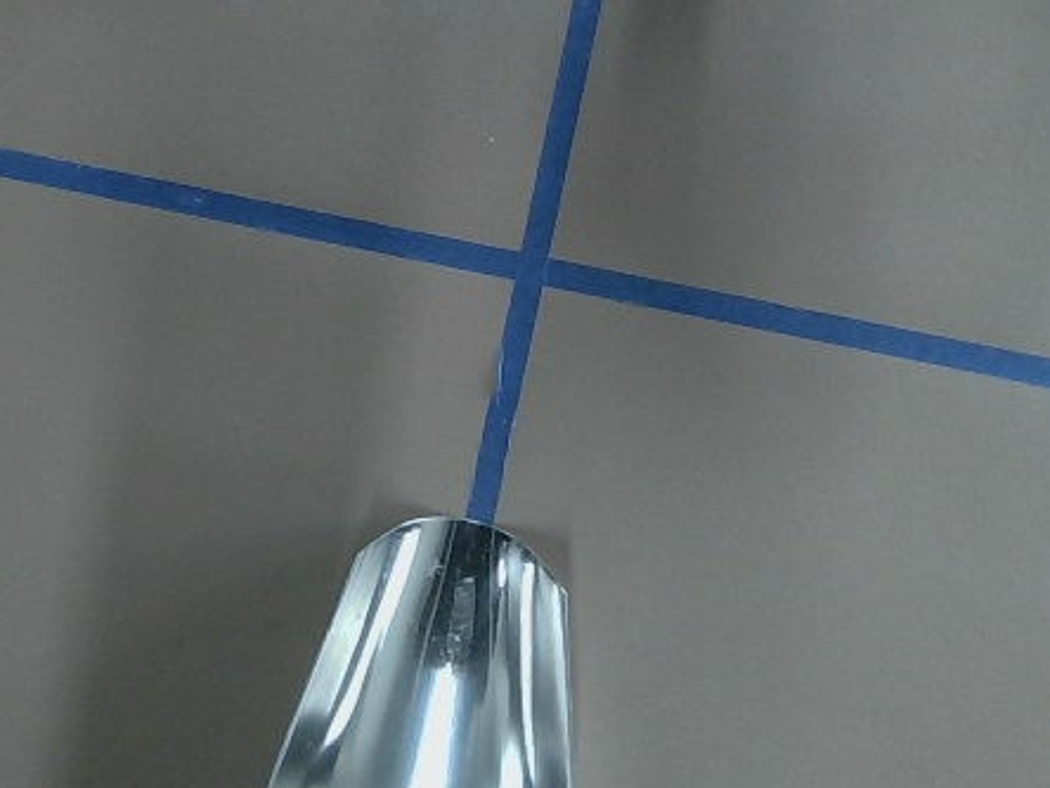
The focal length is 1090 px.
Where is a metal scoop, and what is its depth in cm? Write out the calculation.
Location: (419, 741)
Edge pixels: (296, 711), (571, 711)
Size in the image = 571 - 296 = 275 px
True size ≈ 8.9 cm
Depth = focal length × true size / size in the image = 1090 × 8.9 / 275 = 35.3 cm
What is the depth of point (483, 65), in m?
0.38
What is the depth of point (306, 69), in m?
0.38
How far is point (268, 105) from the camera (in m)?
0.38
